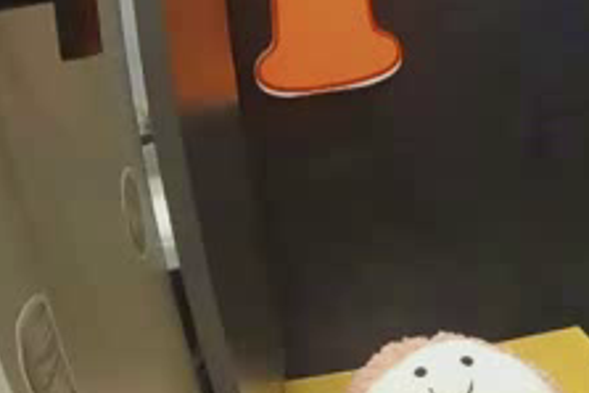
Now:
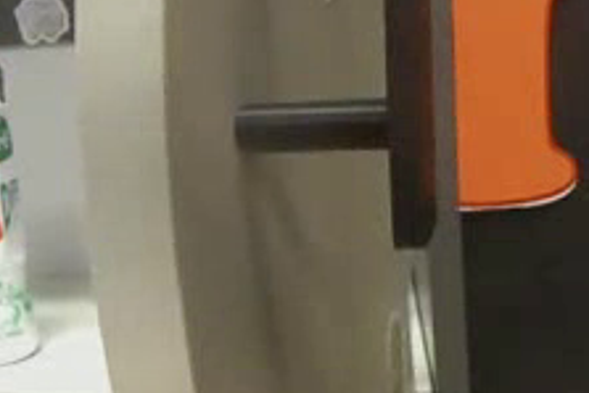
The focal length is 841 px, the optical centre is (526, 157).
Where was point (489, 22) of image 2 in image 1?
out of view
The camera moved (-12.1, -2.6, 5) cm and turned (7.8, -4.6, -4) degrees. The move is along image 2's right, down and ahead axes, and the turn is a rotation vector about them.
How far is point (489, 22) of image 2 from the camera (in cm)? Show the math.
Same point in image 1: out of view, so can't triangulate
Depth ≈ 90.8 cm
